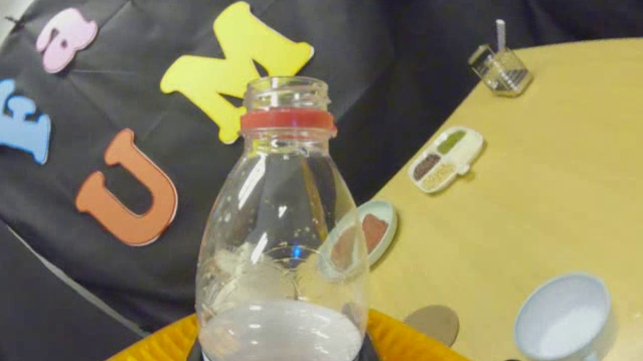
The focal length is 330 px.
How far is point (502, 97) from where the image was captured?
0.674 meters

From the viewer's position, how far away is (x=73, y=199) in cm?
80.6

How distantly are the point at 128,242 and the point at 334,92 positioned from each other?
29.86 inches

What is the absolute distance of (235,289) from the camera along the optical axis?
0.292 feet

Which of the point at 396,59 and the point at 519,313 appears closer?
the point at 519,313

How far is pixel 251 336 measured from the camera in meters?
0.086

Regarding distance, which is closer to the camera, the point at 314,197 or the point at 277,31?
the point at 314,197

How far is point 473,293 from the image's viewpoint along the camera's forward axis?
36.1 cm

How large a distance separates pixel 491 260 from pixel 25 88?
4.403 ft

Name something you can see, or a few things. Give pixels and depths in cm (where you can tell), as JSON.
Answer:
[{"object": "cup", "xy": [566, 328]}, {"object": "coaster", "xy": [432, 323], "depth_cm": 36.7}, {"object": "bottle", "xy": [280, 294], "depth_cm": 8.9}]

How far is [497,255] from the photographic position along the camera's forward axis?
37.9cm

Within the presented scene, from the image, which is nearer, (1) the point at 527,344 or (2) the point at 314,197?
(2) the point at 314,197

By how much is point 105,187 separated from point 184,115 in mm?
348

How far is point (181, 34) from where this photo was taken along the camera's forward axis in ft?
2.485

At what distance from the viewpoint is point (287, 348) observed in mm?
86

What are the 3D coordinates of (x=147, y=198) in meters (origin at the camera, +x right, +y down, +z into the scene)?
(-0.477, 0.057, 0.818)

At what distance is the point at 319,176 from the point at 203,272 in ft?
0.165

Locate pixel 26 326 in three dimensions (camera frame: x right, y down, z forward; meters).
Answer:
(-0.806, 0.481, 0.551)
